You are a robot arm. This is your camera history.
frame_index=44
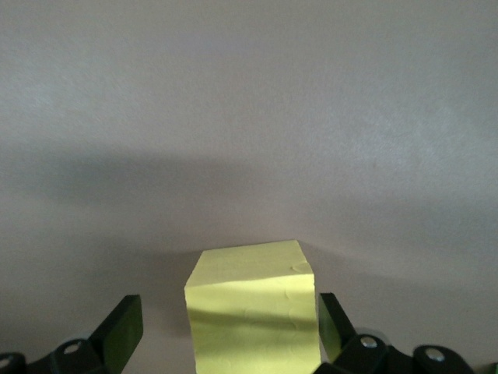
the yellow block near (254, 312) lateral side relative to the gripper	right
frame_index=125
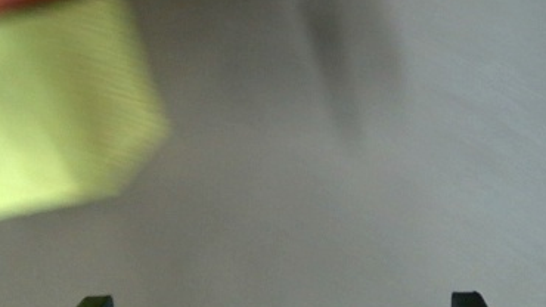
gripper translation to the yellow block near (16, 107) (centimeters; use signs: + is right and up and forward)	-8.4, 5.3, 2.0
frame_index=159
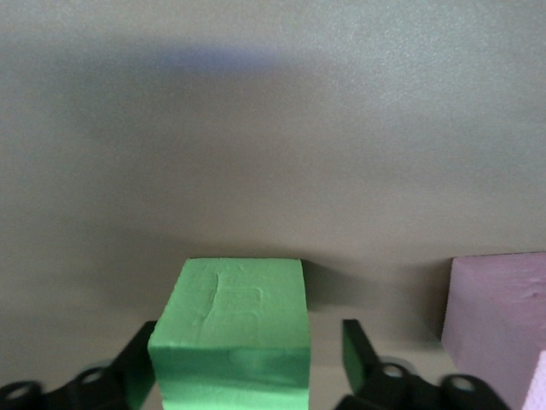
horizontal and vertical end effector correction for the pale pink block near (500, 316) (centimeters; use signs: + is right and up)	10.2, 1.9
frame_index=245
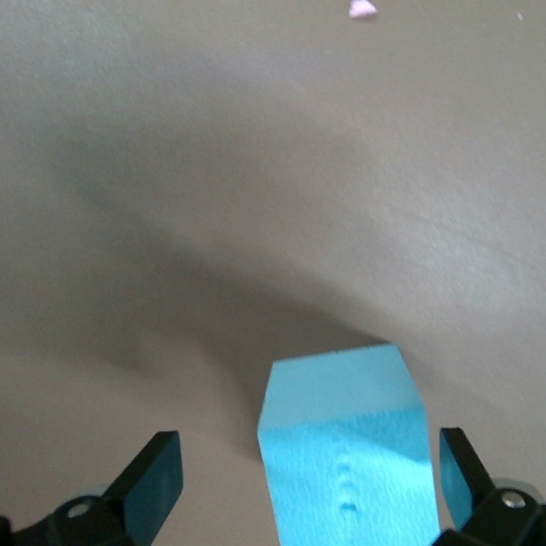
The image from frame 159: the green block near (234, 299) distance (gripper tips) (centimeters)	4.0
